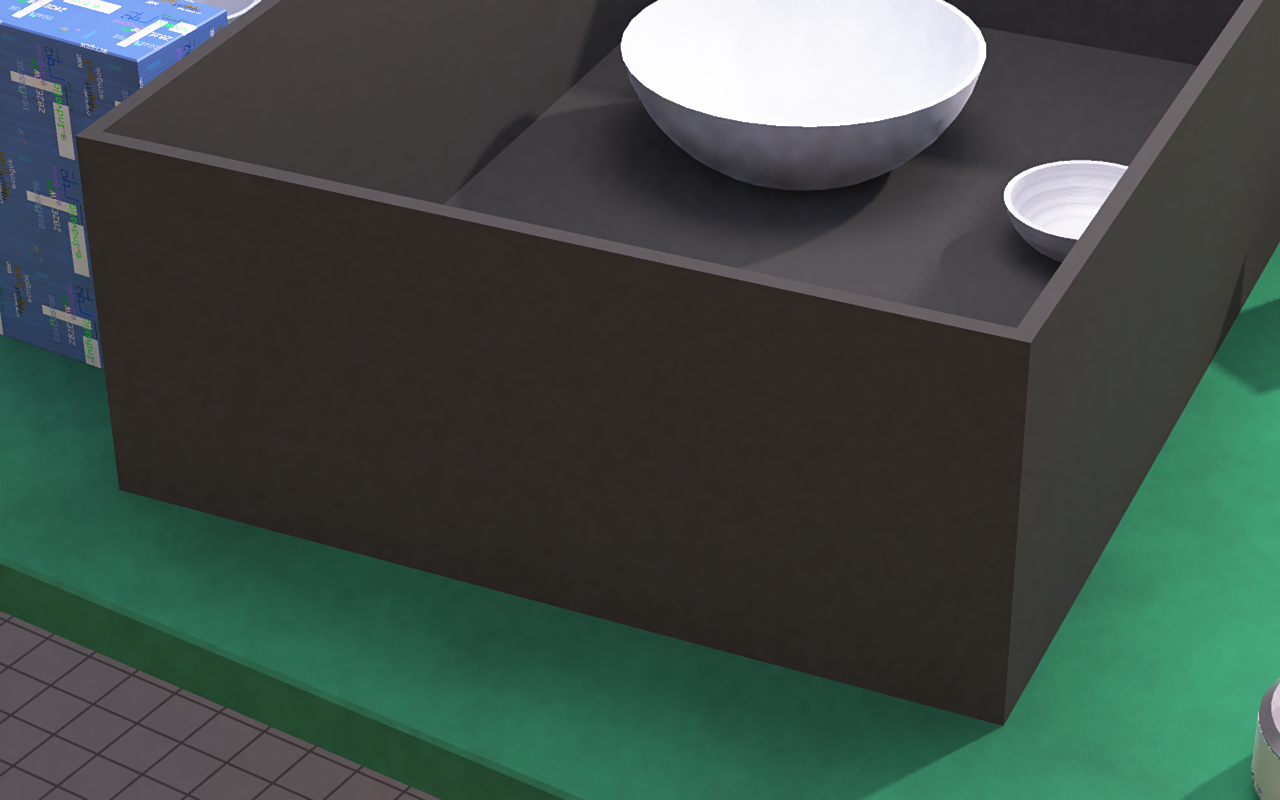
nearest pick (the bowl near column 803, row 83, pixel column 1139, row 491)	Pixel column 1139, row 491
distant one of pixel column 867, row 382, pixel column 1171, row 33	Pixel column 1171, row 33
pixel column 661, row 617 distance to camera	4 ft
pixel column 899, row 379 observed depth	3 ft
pixel column 1088, row 766 z-depth	4 ft
